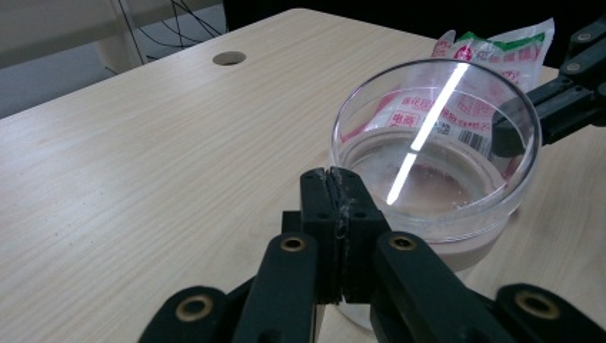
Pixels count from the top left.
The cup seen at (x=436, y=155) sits 15 cm from the camera.
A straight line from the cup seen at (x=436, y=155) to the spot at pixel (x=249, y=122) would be 23 cm long.
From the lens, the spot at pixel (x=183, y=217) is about 24 cm away.
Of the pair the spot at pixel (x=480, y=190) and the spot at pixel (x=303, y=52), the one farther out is the spot at pixel (x=303, y=52).
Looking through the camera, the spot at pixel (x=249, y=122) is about 33 cm away.
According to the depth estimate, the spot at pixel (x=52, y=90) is 151 cm from the camera.
